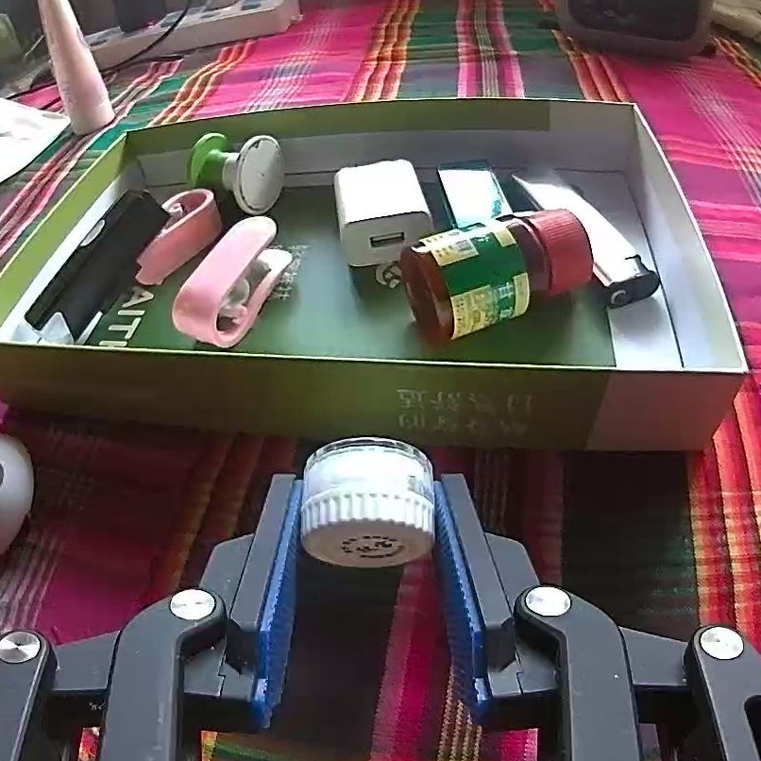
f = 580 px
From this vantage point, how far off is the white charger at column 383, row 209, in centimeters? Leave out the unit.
20.0

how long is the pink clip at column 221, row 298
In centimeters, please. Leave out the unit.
4.7

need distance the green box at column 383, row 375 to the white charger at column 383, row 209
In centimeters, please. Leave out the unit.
8.4

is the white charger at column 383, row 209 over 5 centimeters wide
no

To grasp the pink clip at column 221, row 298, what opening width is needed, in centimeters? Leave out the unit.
2.5

